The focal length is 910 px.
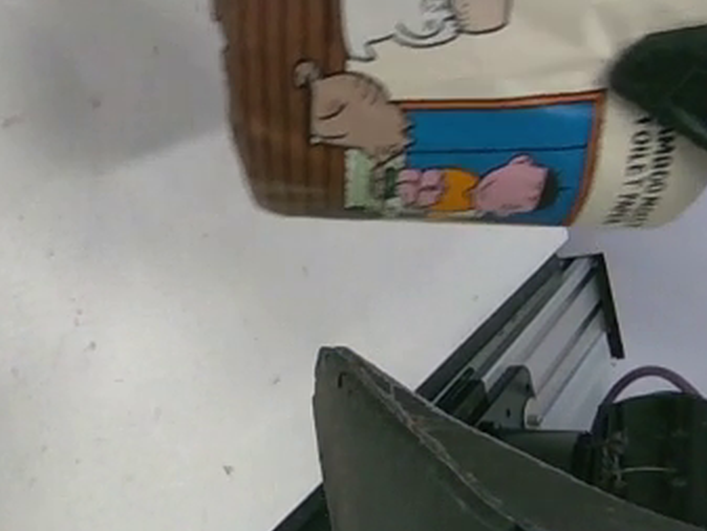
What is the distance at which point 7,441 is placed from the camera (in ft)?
0.89

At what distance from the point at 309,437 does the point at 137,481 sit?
116mm

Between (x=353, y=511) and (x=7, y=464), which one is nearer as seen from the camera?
(x=353, y=511)

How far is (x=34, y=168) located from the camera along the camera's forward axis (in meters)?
0.29

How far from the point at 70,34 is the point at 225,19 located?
0.408 ft

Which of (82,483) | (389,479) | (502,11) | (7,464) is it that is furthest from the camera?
(82,483)

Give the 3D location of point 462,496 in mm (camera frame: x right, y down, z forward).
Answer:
(9, 21, 89)

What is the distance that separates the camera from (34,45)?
0.30m

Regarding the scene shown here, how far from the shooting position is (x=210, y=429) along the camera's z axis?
36.1cm

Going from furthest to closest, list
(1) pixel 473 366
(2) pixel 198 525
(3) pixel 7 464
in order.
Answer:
(1) pixel 473 366, (2) pixel 198 525, (3) pixel 7 464

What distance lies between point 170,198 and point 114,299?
0.175 feet

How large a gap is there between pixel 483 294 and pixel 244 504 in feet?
0.92

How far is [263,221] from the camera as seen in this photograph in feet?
1.33

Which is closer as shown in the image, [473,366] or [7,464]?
[7,464]

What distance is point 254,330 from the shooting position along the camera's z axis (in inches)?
15.51

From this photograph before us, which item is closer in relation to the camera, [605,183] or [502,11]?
[502,11]

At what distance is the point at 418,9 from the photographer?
21.1 cm

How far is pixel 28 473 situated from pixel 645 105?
8.02 inches

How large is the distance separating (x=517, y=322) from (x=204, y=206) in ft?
1.10

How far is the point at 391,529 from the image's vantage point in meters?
0.11

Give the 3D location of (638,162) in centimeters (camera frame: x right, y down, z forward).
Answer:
(6.4, -2.4, 23.1)

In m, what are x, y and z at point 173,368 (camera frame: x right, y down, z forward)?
(-0.069, 0.040, 0.344)

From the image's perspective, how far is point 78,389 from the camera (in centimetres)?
30.0
